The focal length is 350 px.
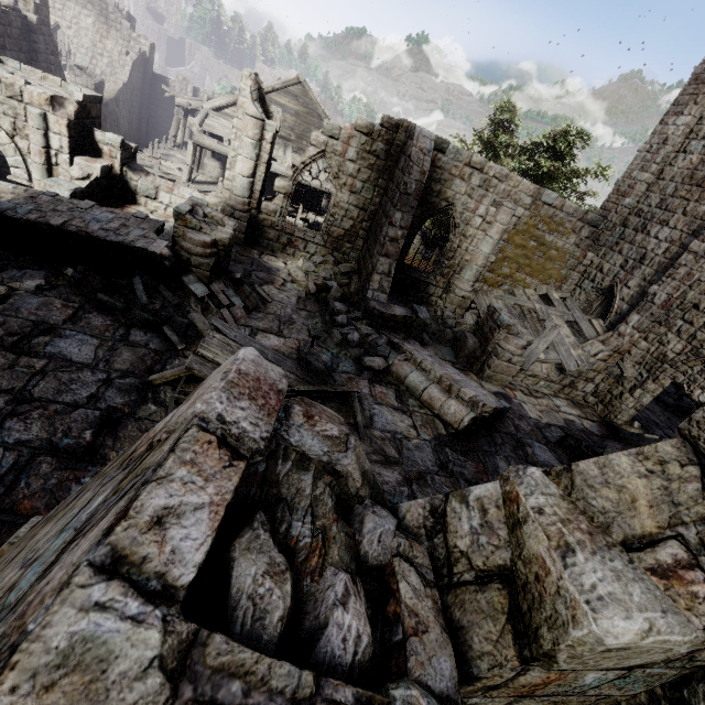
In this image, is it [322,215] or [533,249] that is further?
[322,215]

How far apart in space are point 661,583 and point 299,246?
14589mm

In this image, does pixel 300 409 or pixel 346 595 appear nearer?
pixel 346 595

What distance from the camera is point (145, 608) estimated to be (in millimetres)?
788

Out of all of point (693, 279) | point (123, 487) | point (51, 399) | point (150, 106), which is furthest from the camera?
point (150, 106)

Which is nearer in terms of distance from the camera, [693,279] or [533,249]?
[693,279]

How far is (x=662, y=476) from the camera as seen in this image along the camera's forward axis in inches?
71.6

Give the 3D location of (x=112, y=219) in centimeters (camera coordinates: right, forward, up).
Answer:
(-585, 860, 324)

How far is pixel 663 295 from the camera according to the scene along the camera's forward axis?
1194 centimetres

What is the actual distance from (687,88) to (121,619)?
68.4 feet

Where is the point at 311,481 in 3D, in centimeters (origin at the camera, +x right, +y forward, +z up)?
(-18, 158, -58)

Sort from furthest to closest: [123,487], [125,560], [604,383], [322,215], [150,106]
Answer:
[150,106] > [322,215] > [604,383] > [123,487] > [125,560]

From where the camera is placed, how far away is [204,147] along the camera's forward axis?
17.3 meters

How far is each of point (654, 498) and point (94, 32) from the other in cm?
4185

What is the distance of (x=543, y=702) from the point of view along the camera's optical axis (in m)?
2.02

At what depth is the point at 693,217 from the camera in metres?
12.2

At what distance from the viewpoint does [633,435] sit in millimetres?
11961

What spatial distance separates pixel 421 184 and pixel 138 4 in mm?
88179

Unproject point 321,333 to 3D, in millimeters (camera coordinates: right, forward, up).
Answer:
(-932, 10461, 572)

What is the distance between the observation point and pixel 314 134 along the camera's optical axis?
1240 cm

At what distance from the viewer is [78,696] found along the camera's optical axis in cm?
64

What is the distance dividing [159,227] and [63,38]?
42.1 metres

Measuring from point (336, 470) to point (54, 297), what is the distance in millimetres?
8931
